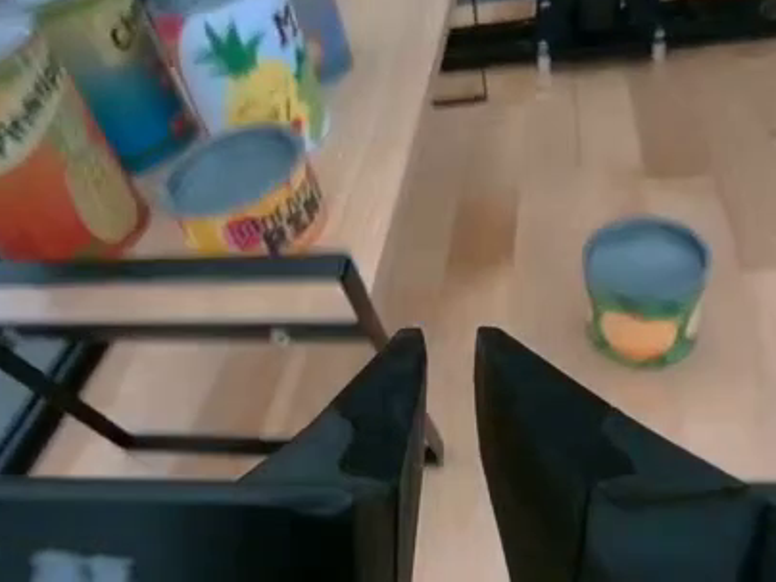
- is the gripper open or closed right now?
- Open, with a narrow gap
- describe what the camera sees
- A black two-finger gripper is over a light wood surface, with several colorful cans on a raised wooden shelf at left and a single can with an orange and green label at right.
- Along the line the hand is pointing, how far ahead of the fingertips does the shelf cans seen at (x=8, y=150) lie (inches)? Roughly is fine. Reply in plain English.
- Estimated 6 inches.
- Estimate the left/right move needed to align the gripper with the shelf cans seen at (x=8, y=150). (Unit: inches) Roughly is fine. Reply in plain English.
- From here, 6 inches to the left.
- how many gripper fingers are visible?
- Two fingers
